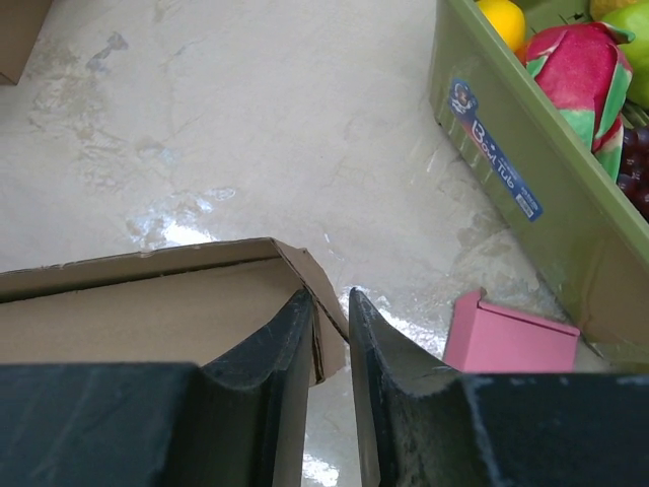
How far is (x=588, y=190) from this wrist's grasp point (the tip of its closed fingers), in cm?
15.1

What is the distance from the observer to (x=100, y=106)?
44.1 centimetres

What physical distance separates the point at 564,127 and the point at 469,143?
0.130 metres

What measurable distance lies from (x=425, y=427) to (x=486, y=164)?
31.0 centimetres

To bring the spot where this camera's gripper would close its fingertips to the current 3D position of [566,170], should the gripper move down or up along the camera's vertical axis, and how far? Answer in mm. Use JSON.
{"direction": "up", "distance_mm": 61}

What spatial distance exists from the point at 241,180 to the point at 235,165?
18 millimetres

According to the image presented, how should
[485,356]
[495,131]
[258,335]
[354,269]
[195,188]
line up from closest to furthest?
[258,335]
[495,131]
[485,356]
[354,269]
[195,188]

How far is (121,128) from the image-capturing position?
0.431 m

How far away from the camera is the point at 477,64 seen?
253mm

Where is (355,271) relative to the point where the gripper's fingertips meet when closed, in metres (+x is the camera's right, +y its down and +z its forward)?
(0.022, 0.002, 0.216)

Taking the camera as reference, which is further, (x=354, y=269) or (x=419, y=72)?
(x=419, y=72)

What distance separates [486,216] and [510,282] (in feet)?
0.210

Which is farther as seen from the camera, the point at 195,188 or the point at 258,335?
the point at 195,188

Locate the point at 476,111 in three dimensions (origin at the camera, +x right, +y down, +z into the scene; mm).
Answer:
(105, -101, 289)

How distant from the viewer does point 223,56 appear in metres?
0.445

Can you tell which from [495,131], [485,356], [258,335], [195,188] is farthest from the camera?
[195,188]

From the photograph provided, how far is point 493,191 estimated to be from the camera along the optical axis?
1.095 ft

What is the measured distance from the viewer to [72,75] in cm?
45.7

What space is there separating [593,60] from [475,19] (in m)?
0.107

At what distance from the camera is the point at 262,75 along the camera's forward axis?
433 millimetres

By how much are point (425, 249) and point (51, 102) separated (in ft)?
1.464

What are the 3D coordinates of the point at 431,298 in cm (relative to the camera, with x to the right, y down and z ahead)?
(8.7, 4.3, 35.3)

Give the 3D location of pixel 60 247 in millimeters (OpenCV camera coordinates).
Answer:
(-275, -3, 399)

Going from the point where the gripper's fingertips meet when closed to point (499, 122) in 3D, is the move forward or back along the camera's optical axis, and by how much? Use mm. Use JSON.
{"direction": "forward", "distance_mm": 116}

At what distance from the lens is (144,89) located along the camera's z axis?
44.2cm

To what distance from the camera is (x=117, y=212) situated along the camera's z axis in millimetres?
404

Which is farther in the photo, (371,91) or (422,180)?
(371,91)
